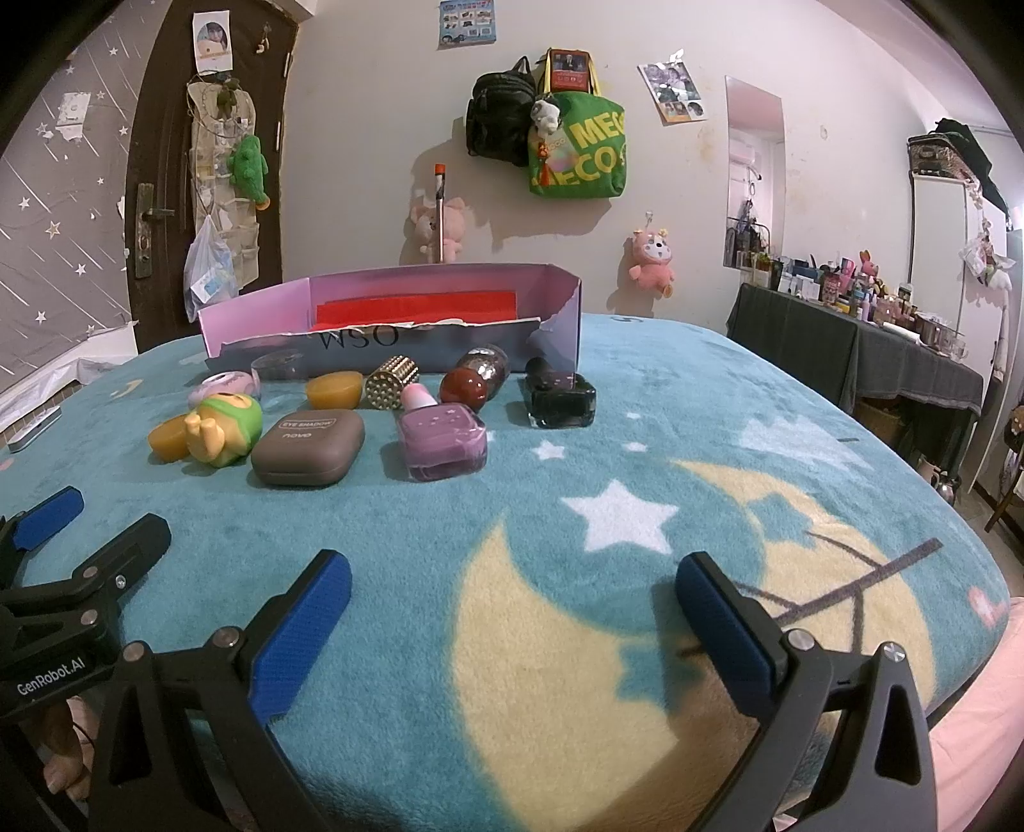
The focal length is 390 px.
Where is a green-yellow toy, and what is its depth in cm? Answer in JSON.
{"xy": [225, 425], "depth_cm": 15.2}
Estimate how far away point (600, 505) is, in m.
0.14
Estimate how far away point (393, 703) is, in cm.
7.5
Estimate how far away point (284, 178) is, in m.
1.08
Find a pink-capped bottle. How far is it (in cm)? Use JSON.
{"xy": [442, 437], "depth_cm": 15.7}
